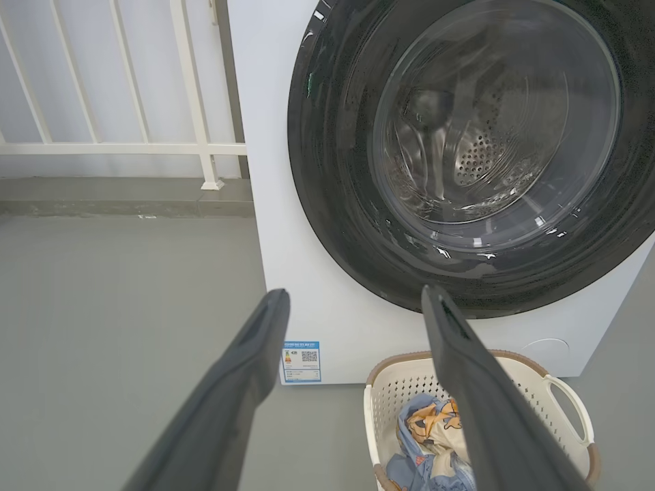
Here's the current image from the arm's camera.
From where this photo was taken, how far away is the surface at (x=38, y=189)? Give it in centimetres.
About 123.4 centimetres
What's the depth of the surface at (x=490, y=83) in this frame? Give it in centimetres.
About 37.1 centimetres
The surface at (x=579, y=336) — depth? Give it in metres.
About 0.531 metres
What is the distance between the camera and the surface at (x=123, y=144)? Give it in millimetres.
About 1144 millimetres
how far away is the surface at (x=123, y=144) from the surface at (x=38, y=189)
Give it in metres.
About 0.374 metres
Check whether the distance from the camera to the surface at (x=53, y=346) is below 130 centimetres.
Yes
